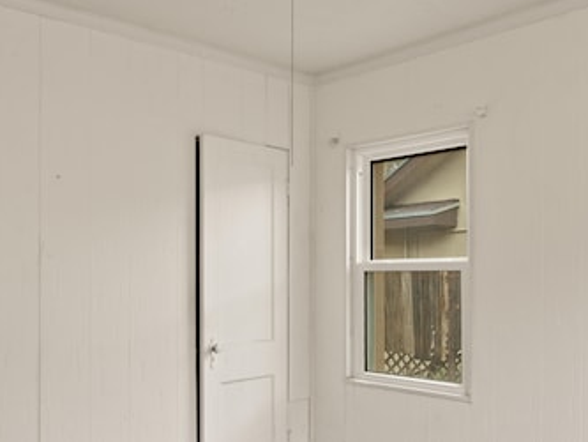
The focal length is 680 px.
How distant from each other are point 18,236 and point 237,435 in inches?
62.4

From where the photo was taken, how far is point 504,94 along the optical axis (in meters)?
3.32

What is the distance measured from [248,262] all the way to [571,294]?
1831 mm

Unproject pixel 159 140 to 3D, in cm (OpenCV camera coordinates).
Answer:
(-69, -42, 374)

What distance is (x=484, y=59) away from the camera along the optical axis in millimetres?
3426

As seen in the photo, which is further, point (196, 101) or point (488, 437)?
point (196, 101)

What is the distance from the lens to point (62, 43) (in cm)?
346

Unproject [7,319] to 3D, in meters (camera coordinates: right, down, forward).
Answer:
(-1.26, 0.44, 3.20)

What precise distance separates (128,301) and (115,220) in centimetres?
41

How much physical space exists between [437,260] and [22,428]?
7.15ft

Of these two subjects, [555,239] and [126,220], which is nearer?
[555,239]

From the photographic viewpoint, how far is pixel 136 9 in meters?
3.44

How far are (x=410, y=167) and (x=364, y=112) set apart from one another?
442 mm

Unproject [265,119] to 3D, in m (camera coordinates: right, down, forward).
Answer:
(-0.16, -0.60, 4.20)

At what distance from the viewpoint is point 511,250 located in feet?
10.6

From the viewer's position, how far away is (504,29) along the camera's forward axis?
10.9ft

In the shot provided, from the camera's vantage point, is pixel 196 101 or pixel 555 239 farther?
pixel 196 101

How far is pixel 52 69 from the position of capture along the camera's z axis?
11.2 feet

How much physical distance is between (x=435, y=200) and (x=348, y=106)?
0.85 meters

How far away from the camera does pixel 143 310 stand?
3.61 m

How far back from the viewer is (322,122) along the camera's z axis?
4.37 meters
